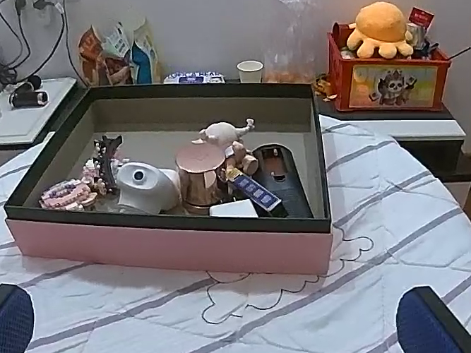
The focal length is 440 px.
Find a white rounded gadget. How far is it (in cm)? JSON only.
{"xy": [147, 188], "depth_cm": 37.7}
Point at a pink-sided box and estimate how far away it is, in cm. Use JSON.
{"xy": [155, 121], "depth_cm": 55.1}
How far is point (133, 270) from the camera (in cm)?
37.0
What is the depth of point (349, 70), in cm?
111.7
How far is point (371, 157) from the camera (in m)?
0.47
